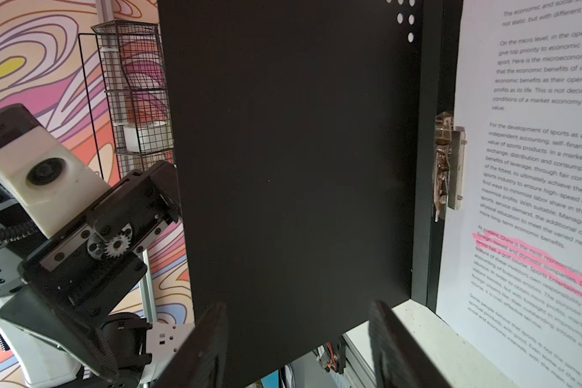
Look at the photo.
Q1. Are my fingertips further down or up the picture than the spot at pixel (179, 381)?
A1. Up.

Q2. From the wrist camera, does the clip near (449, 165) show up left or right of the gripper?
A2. Right.

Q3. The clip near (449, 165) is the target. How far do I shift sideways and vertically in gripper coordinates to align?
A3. Right 0.148 m, then down 0.046 m.

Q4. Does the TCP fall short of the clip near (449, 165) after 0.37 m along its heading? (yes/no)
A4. No.

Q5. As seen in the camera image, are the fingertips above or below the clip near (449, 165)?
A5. Below.

